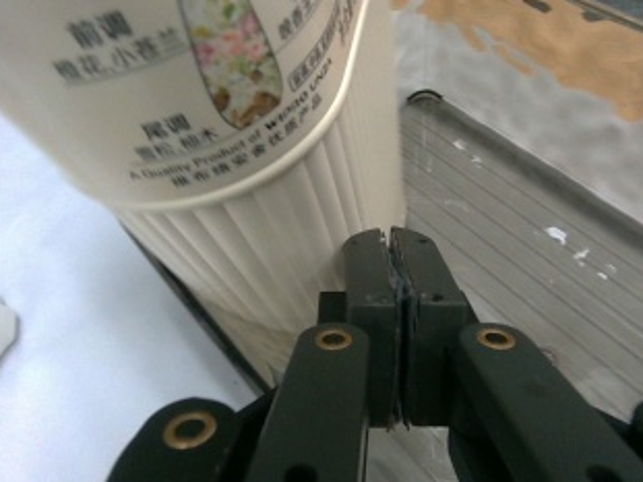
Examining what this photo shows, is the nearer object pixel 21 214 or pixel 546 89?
pixel 546 89

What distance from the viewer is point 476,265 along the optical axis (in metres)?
0.180

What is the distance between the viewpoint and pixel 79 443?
0.174 meters

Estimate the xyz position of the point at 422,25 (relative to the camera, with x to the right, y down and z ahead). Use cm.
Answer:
(4.7, -9.8, 20.2)

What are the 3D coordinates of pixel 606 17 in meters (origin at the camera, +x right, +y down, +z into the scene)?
(0.091, -0.071, 0.137)

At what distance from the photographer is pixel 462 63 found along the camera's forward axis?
20.4 centimetres

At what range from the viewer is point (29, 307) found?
0.208m

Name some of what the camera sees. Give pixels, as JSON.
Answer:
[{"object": "cream pump bottle", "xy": [220, 116]}]

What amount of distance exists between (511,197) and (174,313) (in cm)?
15.4

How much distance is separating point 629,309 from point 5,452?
24.2 cm

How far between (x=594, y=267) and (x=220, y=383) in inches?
6.02

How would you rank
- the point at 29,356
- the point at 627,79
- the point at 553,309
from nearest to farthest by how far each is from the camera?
the point at 627,79, the point at 553,309, the point at 29,356

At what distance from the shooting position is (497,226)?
7.37 inches

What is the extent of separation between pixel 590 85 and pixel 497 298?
8.5 cm

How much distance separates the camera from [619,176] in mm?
172

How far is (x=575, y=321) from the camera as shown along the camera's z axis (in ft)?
0.532

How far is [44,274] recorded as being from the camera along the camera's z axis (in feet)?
0.710

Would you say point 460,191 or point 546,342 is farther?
point 460,191
